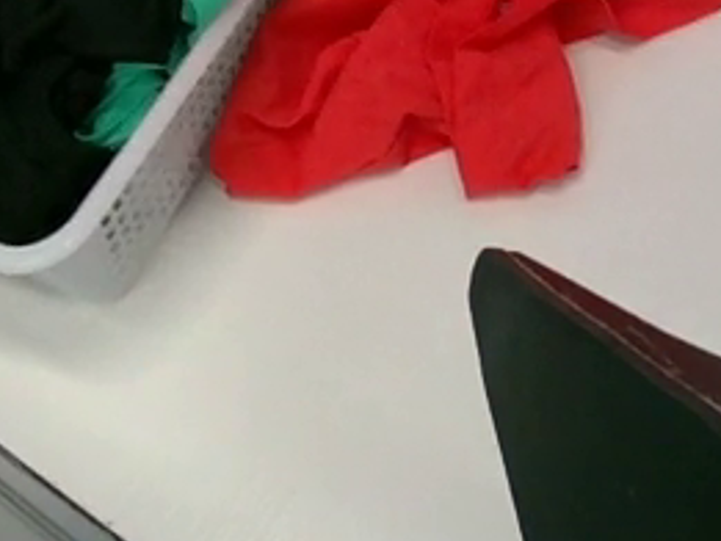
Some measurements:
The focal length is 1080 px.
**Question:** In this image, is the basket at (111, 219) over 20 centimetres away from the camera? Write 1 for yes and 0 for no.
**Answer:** 1

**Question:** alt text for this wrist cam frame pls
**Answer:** A dark gripper finger over a white surface, with a red cloth and a light plastic basket of dark and green fabric nearby.

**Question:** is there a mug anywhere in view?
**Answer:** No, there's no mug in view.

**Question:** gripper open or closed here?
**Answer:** Can't tell, only one finger is clearly visible

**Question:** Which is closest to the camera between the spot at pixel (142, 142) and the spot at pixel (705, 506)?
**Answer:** The spot at pixel (705, 506) is nearer.

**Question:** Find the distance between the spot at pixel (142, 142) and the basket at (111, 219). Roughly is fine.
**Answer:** About 4 centimetres, straight-line.

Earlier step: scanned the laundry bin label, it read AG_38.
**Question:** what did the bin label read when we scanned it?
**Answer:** The bin label read AG_38.

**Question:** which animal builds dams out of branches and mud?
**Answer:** The beaver

